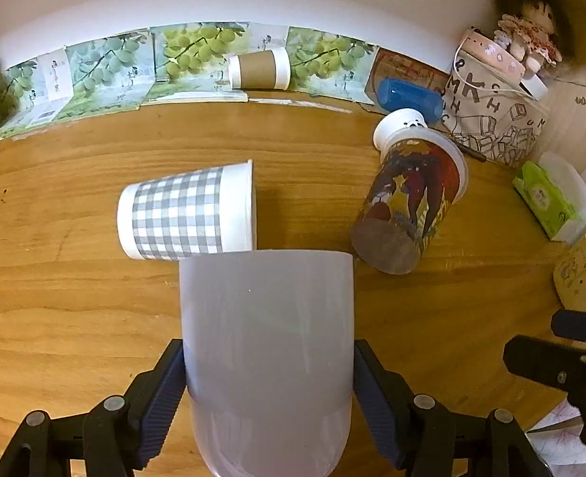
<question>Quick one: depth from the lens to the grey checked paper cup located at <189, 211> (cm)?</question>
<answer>about 15.2 cm</answer>
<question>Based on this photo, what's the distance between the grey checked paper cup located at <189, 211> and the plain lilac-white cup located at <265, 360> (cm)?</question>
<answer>about 10.0 cm</answer>
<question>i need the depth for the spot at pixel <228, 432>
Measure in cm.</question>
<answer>about 7.8 cm</answer>
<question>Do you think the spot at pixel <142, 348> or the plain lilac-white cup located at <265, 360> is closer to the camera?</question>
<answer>the plain lilac-white cup located at <265, 360></answer>
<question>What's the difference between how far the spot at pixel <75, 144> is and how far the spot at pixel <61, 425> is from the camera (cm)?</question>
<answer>about 21.6 cm</answer>
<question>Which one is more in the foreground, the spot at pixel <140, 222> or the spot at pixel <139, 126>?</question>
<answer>the spot at pixel <140, 222></answer>
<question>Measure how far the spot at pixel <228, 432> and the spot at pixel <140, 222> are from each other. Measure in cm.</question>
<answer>about 12.5 cm</answer>
